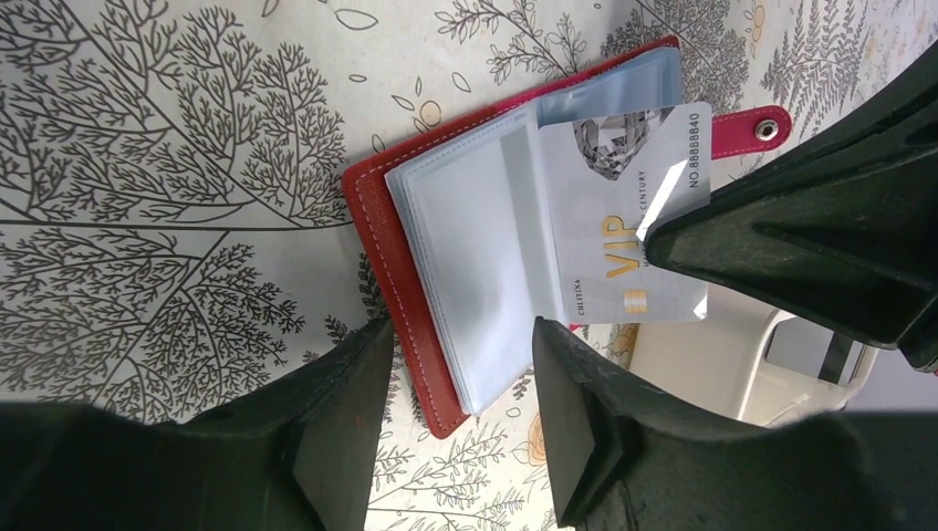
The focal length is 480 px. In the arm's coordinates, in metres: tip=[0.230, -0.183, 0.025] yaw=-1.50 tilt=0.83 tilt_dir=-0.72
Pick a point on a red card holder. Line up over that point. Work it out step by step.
Red card holder: at (373, 210)
Where the gripper would land: (449, 321)
Offset right in the image: about -0.024 m
Offset up in the image: about 0.040 m
Image right, in the arm's axes = (cos(yaw), sin(yaw)) = (cos(-1.50), sin(-1.50)) = (0.071, -0.997)
Image up, in the arm's axes = (-sin(yaw), cos(yaw)) = (0.997, 0.071)
Move = offset right * image right + offset up * image up = -0.024 * (0.071, -0.997) + 0.040 * (0.997, 0.071) = (0.038, 0.027) m
Target = tip + move = (0.230, -0.183) + (0.038, 0.027) = (0.268, -0.156) m
Length of the move = sqrt(0.038^2 + 0.027^2) = 0.047 m
Lined up before the move (within 0.02 m)? 0.047 >= 0.02, so no
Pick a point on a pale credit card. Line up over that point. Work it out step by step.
Pale credit card: at (626, 160)
Where the gripper would land: (449, 321)
Offset right in the image: about 0.058 m
Offset up in the image: about 0.050 m
Image right, in the arm's axes = (cos(yaw), sin(yaw)) = (cos(-1.50), sin(-1.50)) = (0.071, -0.997)
Image up, in the arm's axes = (-sin(yaw), cos(yaw)) = (0.997, 0.071)
Move = offset right * image right + offset up * image up = 0.058 * (0.071, -0.997) + 0.050 * (0.997, 0.071) = (0.054, -0.054) m
Target = tip + move = (0.230, -0.183) + (0.054, -0.054) = (0.284, -0.237) m
Length of the move = sqrt(0.054^2 + (-0.054)^2) = 0.076 m
Lined up before the move (within 0.02 m)? 0.076 >= 0.02, so no
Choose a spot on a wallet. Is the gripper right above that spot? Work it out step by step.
Wallet: at (444, 196)
Where the gripper would land: (449, 321)
Offset right in the image: about -0.001 m
Offset up in the image: about 0.041 m
Image right, in the arm's axes = (cos(yaw), sin(yaw)) = (cos(-1.50), sin(-1.50)) = (0.071, -0.997)
Image up, in the arm's axes = (-sin(yaw), cos(yaw)) = (0.997, 0.071)
Move = offset right * image right + offset up * image up = -0.001 * (0.071, -0.997) + 0.041 * (0.997, 0.071) = (0.041, 0.004) m
Target = tip + move = (0.230, -0.183) + (0.041, 0.004) = (0.271, -0.179) m
Length of the move = sqrt(0.041^2 + 0.004^2) = 0.041 m
Lined up (within 0.02 m)? 0.041 >= 0.02, so no
